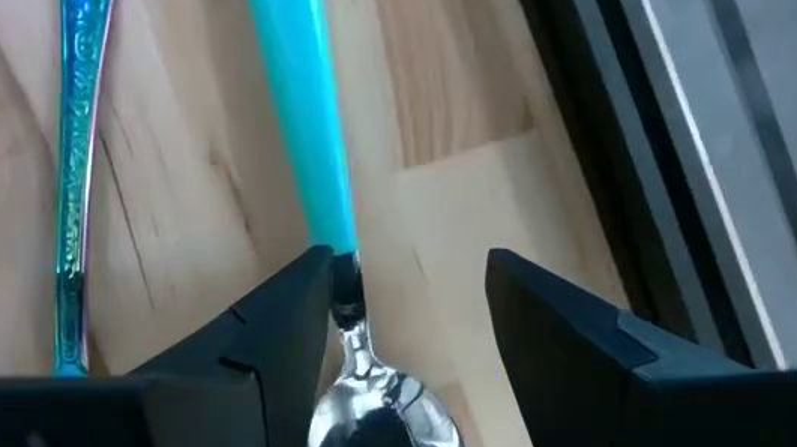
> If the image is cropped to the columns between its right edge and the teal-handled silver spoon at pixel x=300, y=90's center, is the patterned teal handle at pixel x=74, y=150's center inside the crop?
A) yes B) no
B) no
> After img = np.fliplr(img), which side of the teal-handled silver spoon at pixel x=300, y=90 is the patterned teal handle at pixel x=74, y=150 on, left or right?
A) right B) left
A) right
